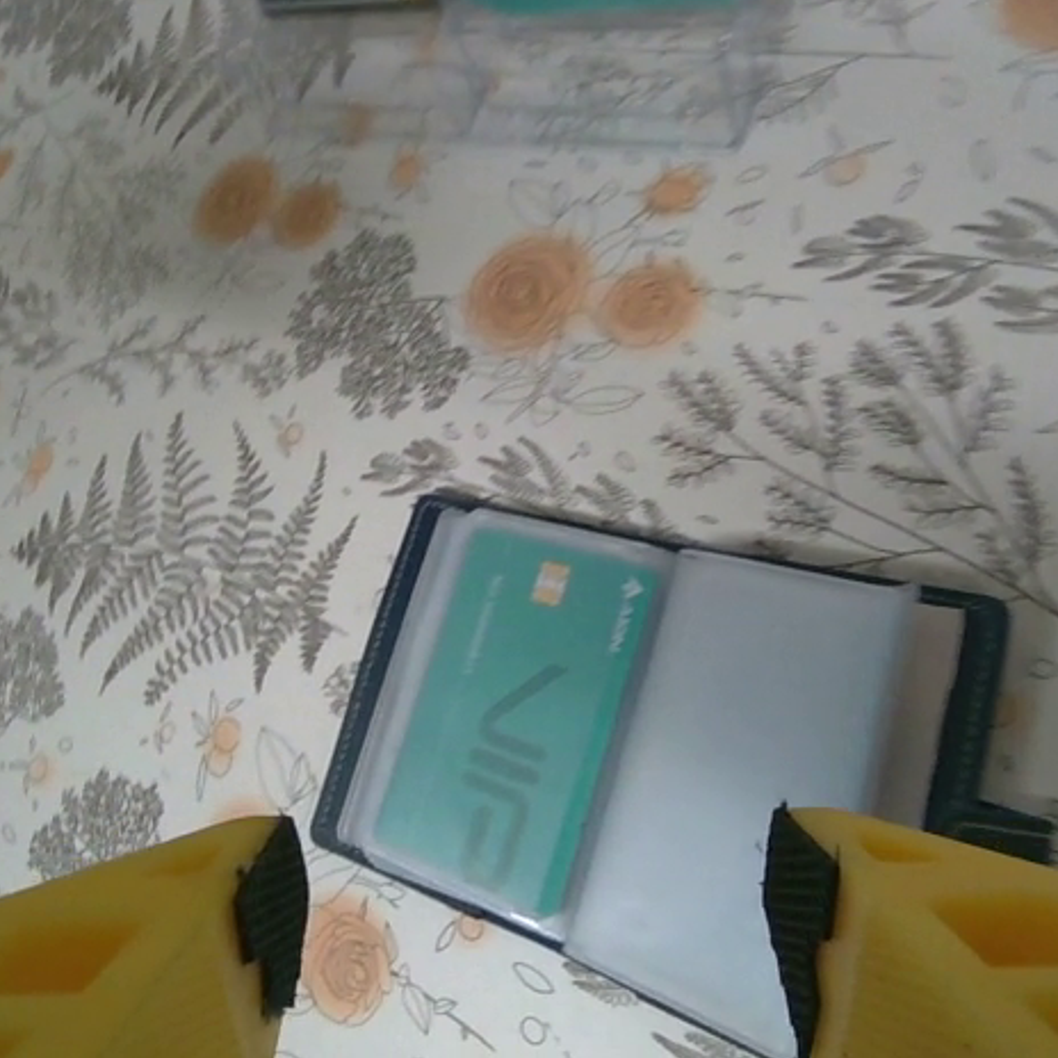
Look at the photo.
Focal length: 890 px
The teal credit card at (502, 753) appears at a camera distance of 22 cm.
